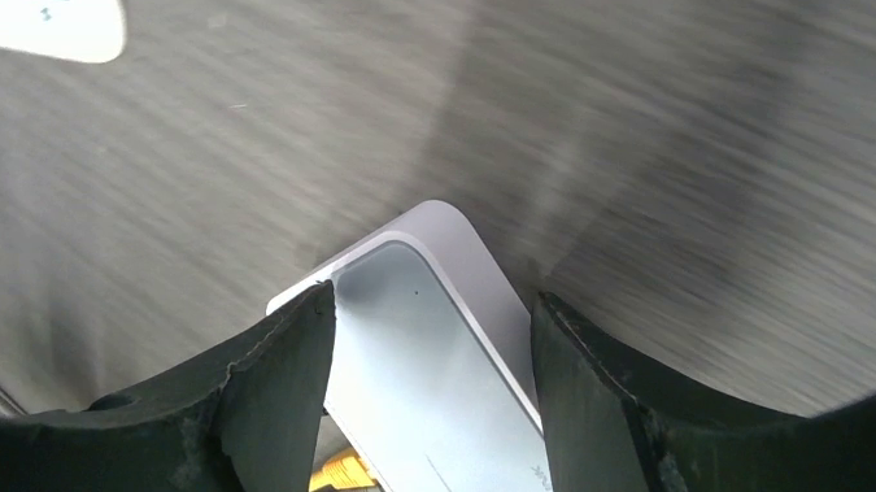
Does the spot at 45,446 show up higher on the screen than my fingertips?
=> no
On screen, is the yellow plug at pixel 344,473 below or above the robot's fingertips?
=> below
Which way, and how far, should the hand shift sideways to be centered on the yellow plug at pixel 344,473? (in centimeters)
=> left by 3.4 centimeters
